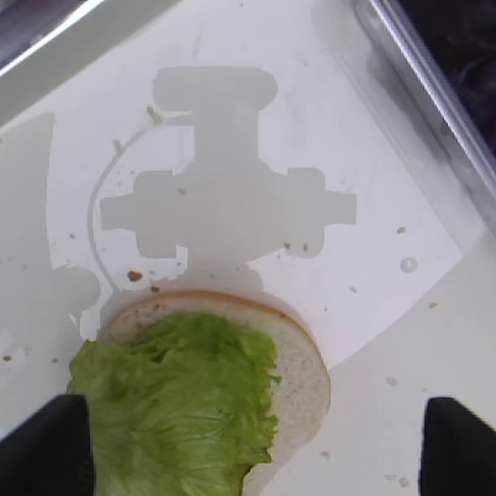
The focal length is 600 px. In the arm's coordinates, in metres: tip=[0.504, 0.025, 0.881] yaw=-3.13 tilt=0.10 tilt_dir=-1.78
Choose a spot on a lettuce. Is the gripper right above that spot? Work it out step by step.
Lettuce: at (181, 420)
Spot straight below the gripper: (248, 288)
Error right in the image ~ -0.021 m
Error up in the image ~ -0.032 m
Image right, in the arm's axes = (cos(yaw), sin(yaw)) = (cos(-3.13), sin(-3.13)) = (-1.000, -0.012)
Image up, in the arm's axes = (-sin(yaw), cos(yaw)) = (0.012, -1.000)
Move = error right * image right + error up * image up = -0.021 * (-1.000, -0.012) + (-0.032) * (0.012, -1.000) = (0.021, 0.032) m
New position = tip + move = (0.504, 0.025) + (0.021, 0.032) = (0.525, 0.057) m
Distance to move = sqrt(0.021**2 + 0.032**2) = 0.038 m
Lined up (within 0.02 m)? 0.038 >= 0.02, so no
